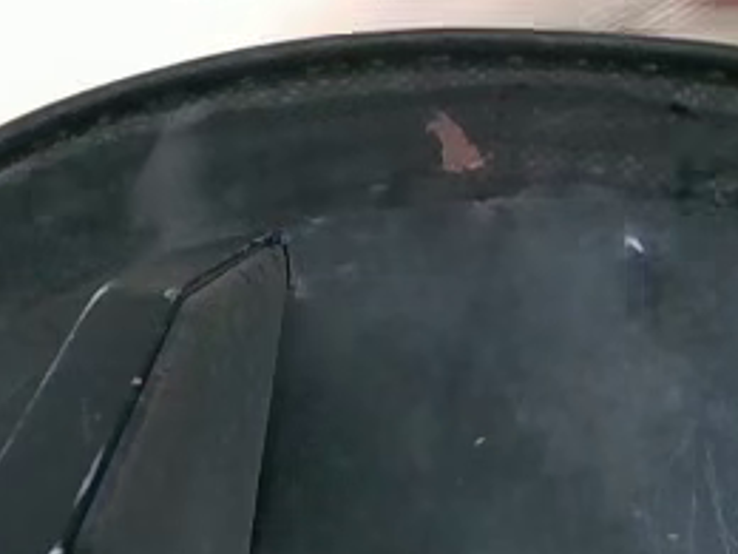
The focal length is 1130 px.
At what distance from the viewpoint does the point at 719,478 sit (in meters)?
0.10

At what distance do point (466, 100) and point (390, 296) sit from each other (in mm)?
24

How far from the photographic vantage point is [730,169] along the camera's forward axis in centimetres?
11.1

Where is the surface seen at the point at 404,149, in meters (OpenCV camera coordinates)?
(0.004, -0.014, 0.120)

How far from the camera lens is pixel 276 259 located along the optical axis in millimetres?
106

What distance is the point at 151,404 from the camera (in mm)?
71

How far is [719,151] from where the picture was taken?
11.2 centimetres

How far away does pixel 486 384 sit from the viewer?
0.11 metres

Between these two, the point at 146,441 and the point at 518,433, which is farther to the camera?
the point at 518,433

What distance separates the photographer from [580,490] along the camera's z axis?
0.10 meters

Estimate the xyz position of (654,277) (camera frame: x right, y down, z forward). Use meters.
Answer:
(0.028, 0.000, 0.108)

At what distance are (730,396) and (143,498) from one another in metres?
0.06

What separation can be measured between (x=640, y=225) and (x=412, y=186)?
2.4cm

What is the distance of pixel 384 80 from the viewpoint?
123 millimetres

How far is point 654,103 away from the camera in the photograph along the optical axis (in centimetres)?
11.6

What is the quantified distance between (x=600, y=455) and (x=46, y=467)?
2.00 inches

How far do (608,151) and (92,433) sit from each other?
0.214 feet

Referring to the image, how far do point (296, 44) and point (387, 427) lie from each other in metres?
0.05

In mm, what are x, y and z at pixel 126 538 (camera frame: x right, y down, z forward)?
(-13, 15, 67)
